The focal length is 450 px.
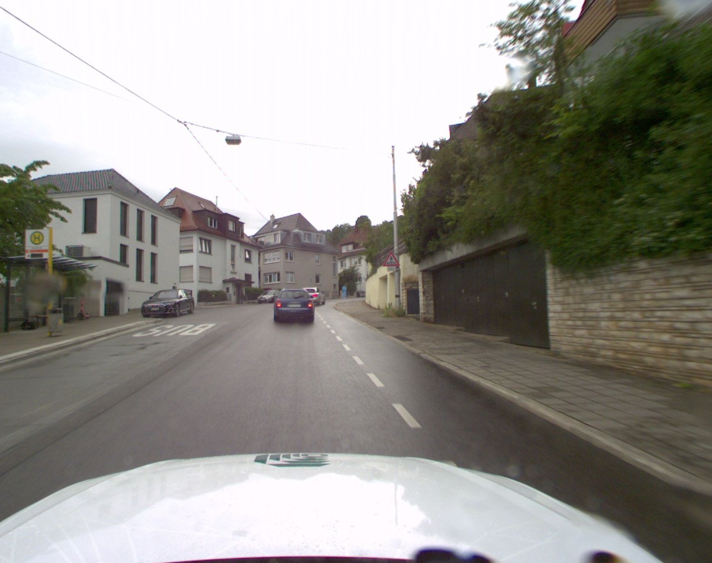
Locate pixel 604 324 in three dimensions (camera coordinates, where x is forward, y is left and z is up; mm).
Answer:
(8405, -4080, -710)

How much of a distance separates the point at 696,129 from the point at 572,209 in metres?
2.74

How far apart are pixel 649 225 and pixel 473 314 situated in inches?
319

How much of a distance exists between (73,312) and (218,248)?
1137 inches

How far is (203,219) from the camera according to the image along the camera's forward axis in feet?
155

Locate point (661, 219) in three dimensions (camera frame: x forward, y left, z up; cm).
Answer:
(695, -409, 83)

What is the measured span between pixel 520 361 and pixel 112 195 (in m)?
27.4

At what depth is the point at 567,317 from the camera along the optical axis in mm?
9401

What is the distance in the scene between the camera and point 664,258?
722cm

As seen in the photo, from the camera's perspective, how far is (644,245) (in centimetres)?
726

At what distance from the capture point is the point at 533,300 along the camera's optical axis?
452 inches

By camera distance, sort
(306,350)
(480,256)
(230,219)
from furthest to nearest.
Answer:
(230,219) → (480,256) → (306,350)

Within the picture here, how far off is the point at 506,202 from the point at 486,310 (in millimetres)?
4740

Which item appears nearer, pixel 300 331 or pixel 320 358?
pixel 320 358

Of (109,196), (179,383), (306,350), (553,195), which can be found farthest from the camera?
(109,196)

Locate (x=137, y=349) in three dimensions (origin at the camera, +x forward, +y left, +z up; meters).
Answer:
(10.77, 5.62, -1.72)

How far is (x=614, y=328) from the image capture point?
8173 millimetres

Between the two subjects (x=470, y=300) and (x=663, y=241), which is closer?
(x=663, y=241)

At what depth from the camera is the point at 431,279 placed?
63.0 ft

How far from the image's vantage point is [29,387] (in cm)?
649

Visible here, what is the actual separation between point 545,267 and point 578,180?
5.48ft

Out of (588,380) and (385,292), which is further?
(385,292)

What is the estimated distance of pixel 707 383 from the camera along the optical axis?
6529 millimetres
